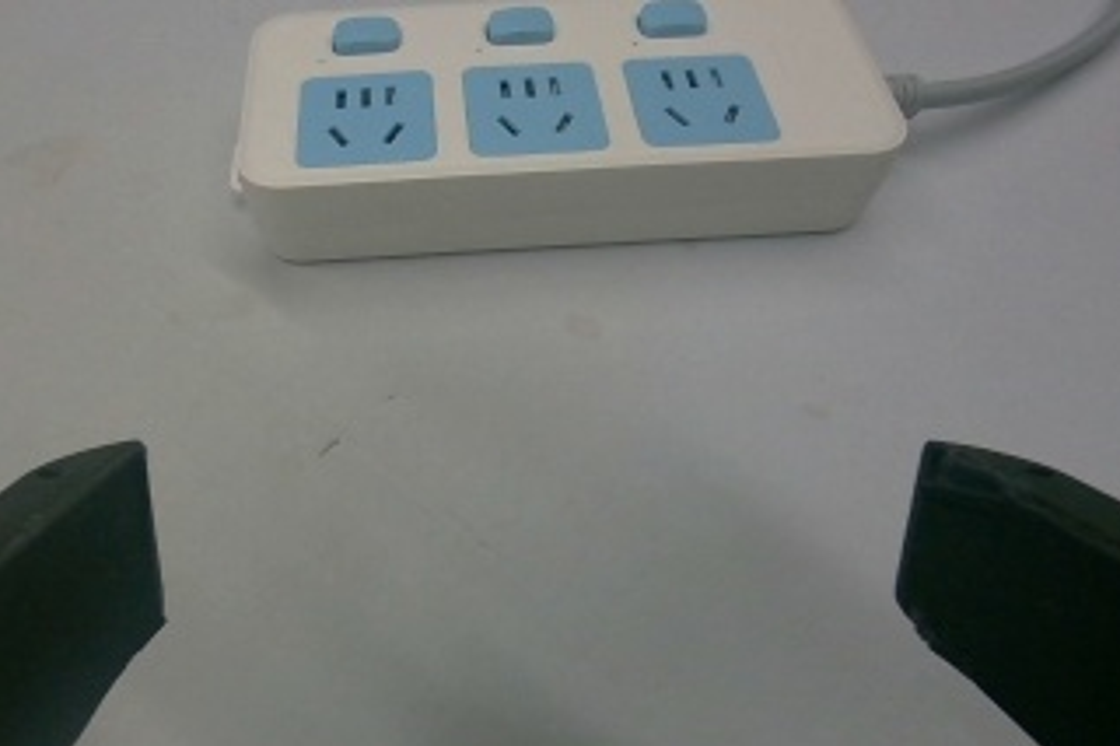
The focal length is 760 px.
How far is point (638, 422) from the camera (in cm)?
17.7
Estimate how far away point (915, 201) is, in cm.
21.1
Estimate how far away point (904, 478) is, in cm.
16.9
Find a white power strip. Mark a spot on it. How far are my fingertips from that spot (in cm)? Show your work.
Where the fingertips would meet: at (517, 464), depth ≈ 11.2 cm
White power strip: at (568, 124), depth ≈ 18.6 cm
Ahead = object depth − fingertip depth = 18.6 − 11.2 = 7.4 cm
Right of the fingertips ≈ 1.8 cm
Down from the fingertips ≈ -7.9 cm
Distance = √(ahead² + right² + down²) = √(7.4² + 1.8² + (-7.9)²) = 11.0 cm
